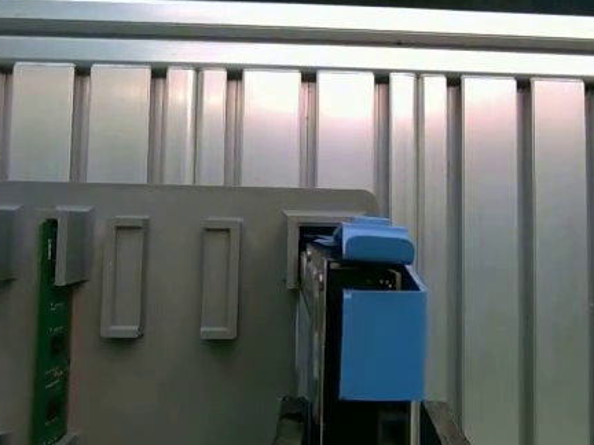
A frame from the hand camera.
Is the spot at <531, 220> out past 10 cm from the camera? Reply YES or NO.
YES
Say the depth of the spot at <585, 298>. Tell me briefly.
28.8 cm from the camera.
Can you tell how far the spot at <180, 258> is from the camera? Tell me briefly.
Roughly 27.7 cm from the viewpoint.
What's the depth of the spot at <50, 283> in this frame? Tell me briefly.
Somewhere near 25.8 cm.
